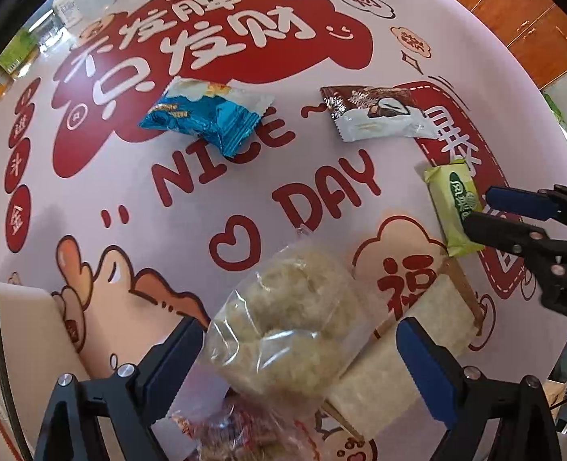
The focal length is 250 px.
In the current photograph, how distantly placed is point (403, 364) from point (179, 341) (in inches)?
4.73

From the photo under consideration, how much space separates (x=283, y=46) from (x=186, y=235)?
0.557 ft

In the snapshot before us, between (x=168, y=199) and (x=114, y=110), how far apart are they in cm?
10.3

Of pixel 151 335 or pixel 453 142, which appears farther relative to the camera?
pixel 453 142

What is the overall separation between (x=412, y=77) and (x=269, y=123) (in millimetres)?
149

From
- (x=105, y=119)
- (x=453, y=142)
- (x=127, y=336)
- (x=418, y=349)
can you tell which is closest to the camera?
(x=418, y=349)

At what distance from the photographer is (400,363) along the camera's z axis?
116mm

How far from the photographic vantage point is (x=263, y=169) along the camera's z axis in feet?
0.47

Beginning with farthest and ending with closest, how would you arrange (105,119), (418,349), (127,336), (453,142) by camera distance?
(453,142), (105,119), (127,336), (418,349)

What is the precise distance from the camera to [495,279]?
146mm

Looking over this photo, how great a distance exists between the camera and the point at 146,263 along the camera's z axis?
5.06 inches

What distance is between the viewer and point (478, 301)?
14.1 cm

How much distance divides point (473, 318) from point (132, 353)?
223 mm

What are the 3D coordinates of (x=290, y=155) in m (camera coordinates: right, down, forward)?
(0.004, -0.046, 0.148)

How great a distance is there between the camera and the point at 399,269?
14.0 cm

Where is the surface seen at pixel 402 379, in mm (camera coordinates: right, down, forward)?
(69, 86, 114)

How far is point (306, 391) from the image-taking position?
0.09 m

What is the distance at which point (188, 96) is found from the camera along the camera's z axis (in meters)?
0.12

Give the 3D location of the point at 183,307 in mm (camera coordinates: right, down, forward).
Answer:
(-56, 42, 126)

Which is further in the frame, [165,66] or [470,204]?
[165,66]

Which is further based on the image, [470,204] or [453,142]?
[453,142]

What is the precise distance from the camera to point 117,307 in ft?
0.40

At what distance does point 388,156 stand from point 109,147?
197 mm
